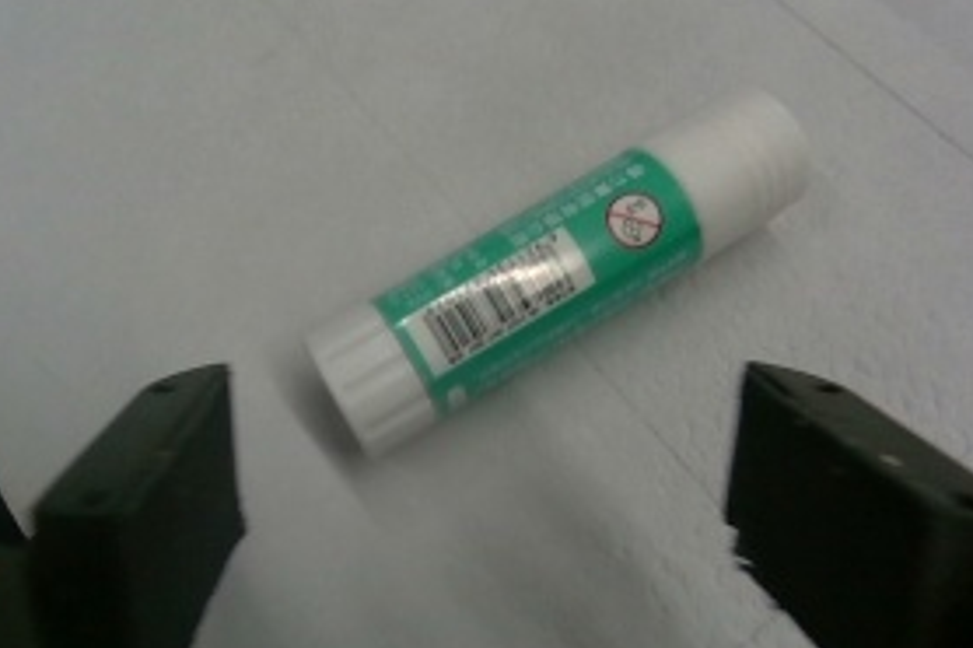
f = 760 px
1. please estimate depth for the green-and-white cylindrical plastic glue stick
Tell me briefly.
Close to 12.9 centimeters.
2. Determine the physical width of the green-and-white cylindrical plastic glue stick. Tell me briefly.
roughly 2.3 centimeters
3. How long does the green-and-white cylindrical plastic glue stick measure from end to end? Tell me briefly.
Approximately 9.7 centimeters.
